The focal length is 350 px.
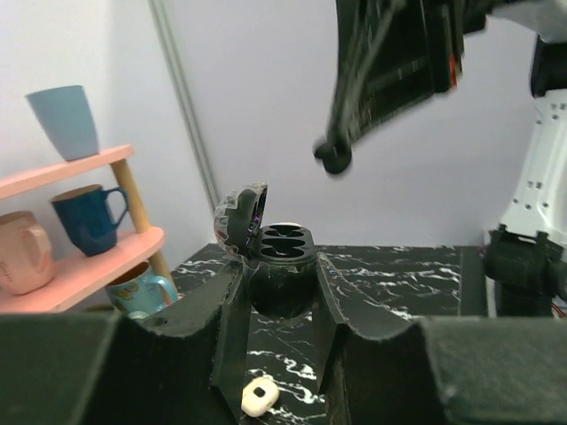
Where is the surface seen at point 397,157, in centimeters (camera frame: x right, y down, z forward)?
(25.9, -13.5, 79.3)

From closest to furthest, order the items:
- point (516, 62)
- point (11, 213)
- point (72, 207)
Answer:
point (11, 213) < point (72, 207) < point (516, 62)

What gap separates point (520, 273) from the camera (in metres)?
0.439

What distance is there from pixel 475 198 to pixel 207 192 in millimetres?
729

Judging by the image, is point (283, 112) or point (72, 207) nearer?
point (72, 207)

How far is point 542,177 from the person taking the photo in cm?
43.4

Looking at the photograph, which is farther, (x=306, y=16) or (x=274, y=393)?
(x=306, y=16)

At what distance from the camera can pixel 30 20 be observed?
25.48 inches

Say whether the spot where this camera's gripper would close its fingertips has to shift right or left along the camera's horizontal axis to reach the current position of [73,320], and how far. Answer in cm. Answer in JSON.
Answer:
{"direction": "left", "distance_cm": 1.9}

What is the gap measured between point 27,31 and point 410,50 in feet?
2.449

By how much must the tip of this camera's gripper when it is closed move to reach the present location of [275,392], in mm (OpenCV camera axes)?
(-10, 222, 318)

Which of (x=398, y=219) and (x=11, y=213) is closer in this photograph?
(x=11, y=213)

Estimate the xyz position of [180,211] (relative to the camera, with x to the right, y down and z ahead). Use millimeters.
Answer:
(-297, -13, 982)

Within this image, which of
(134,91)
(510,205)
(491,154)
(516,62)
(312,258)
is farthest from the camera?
(134,91)

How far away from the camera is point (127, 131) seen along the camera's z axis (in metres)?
0.828

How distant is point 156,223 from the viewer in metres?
0.906

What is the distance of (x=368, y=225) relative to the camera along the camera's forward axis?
88.7 cm

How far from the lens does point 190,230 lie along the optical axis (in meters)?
1.015

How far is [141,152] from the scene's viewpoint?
0.863 meters

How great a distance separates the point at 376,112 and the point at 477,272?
570mm

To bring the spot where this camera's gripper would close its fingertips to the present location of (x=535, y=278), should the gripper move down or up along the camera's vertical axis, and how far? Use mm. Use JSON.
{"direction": "down", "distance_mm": 59}

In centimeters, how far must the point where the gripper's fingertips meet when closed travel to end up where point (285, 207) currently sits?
83.3

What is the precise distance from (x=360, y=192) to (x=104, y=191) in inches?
22.34

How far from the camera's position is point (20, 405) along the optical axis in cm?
2.9

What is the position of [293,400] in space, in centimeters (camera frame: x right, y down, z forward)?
(1.2, 25.3, 47.0)

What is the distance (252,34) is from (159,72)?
10.78 inches

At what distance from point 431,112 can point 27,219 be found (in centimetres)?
75.2
